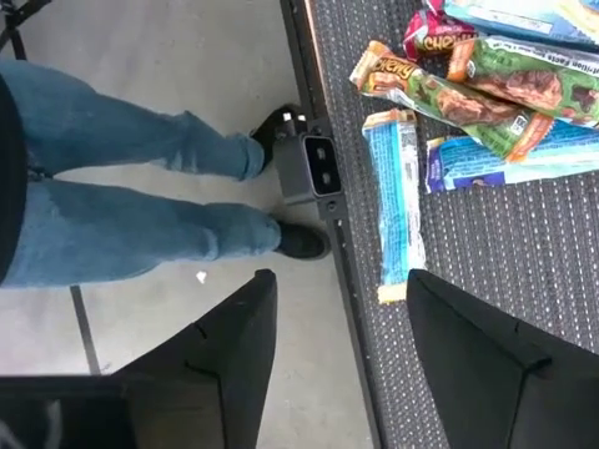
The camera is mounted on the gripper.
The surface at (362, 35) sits 29.3 centimeters from the camera.
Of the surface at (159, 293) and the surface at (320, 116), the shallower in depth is the surface at (320, 116).
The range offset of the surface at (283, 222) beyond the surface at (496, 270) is 95.5 centimeters.
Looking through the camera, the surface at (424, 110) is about 25.9 centimeters away.
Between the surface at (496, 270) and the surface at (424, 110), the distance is 11.8 centimeters.
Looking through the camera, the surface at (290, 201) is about 27.9 centimeters away.
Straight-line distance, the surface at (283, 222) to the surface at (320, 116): 91.5 centimeters.
